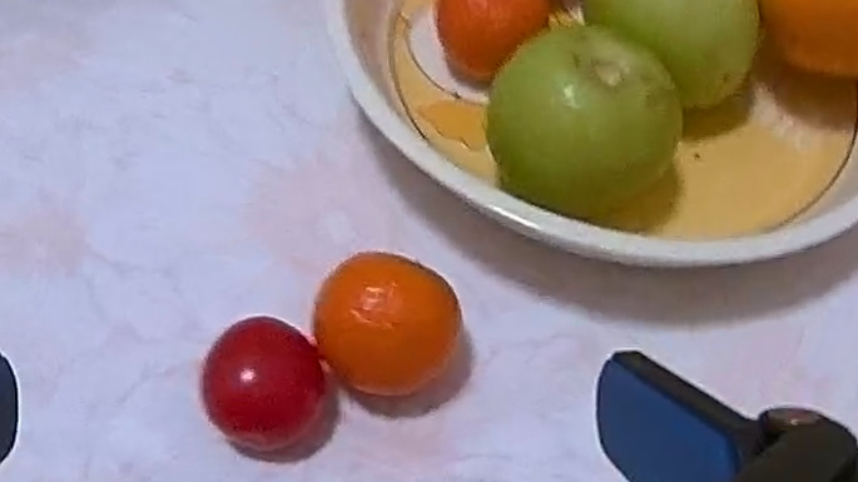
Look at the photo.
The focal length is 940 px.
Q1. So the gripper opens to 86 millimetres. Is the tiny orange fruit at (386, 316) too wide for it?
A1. No

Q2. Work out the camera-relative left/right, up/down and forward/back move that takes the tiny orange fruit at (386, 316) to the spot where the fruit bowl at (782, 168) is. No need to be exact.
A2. Right by 128 millimetres; up by 33 millimetres; forward by 44 millimetres

